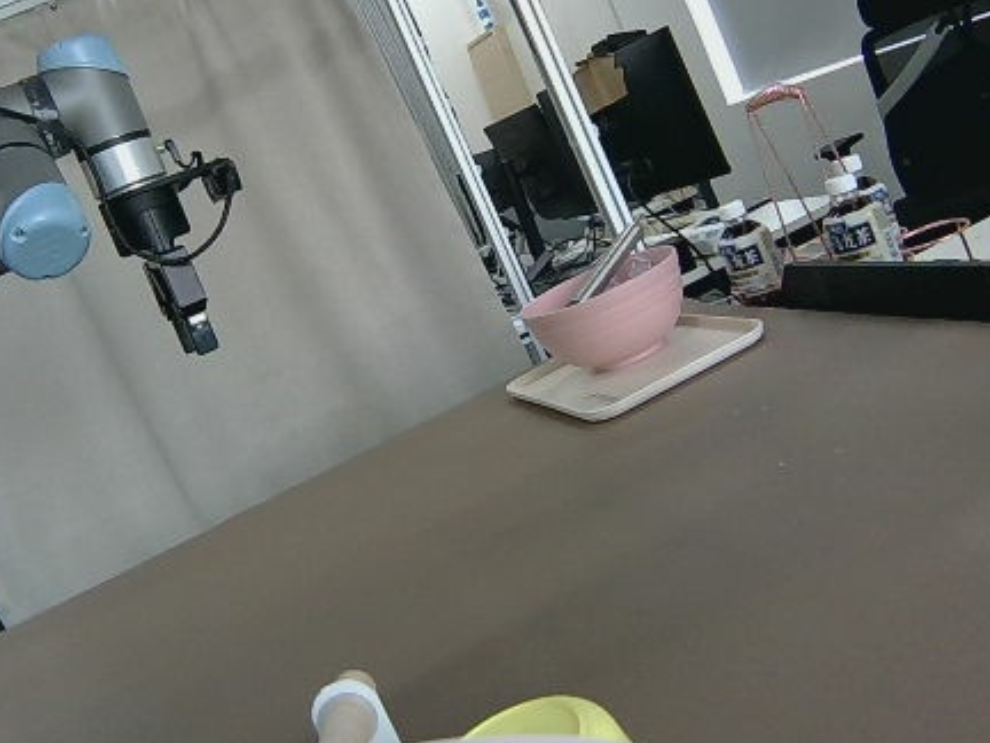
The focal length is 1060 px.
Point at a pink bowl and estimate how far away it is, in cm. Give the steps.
Position in the image: (613, 331)
Edge pixels: (541, 343), (680, 290)
Apparent size = sqrt((680 - 541)^2 + (343 - 290)^2) = 149 px
True size: about 16.9 cm
Depth = focal length * true size / apparent size = 1060 * 16.9 / 149 = 120.2 cm
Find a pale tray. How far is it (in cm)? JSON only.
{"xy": [592, 395], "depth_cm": 115.0}
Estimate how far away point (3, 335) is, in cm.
186.7
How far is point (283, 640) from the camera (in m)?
0.860
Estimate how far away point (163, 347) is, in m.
1.931
